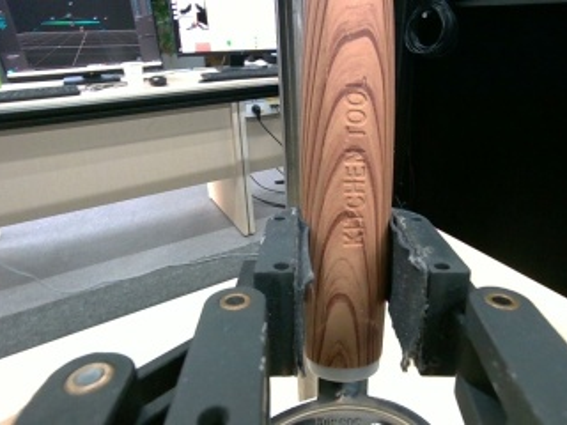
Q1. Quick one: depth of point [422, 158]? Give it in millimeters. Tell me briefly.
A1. Point [422, 158] sits 1555 mm from the camera.

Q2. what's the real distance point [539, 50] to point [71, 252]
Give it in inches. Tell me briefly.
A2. The real-world distance between point [539, 50] and point [71, 252] is approximately 79.2 in.

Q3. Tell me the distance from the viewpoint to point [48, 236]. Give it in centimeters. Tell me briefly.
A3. From the viewpoint of this photo, point [48, 236] is 200.2 cm away.

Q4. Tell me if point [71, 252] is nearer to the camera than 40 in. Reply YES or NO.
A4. NO

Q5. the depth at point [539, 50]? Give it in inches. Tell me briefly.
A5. From the viewpoint of this photo, point [539, 50] is 40.4 in away.

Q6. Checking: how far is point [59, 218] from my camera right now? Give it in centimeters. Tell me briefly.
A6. In camera coordinates, point [59, 218] has a depth of 216.5 cm.

